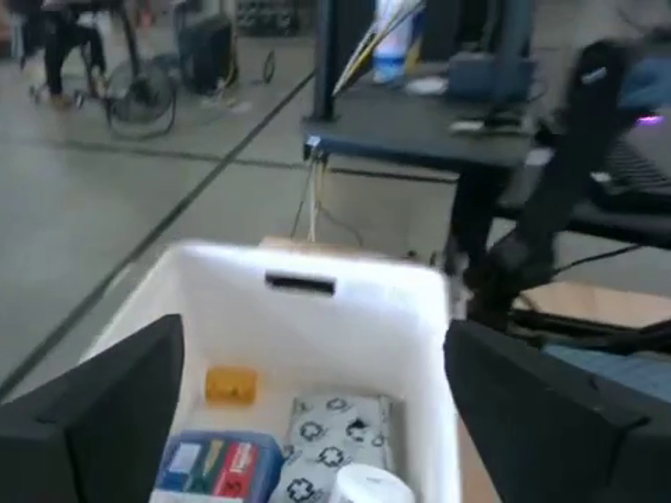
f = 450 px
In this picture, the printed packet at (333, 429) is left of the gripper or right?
Looks like right.
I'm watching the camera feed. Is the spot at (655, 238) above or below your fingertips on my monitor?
In the image, the spot at (655, 238) is above the fingertips.
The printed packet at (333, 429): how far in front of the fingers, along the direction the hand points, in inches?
Approx. 11.3 inches.
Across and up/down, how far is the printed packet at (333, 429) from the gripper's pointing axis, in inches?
It's 2.0 inches right and 11.0 inches down.
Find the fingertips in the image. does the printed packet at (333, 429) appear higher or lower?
The printed packet at (333, 429) is lower in the image.
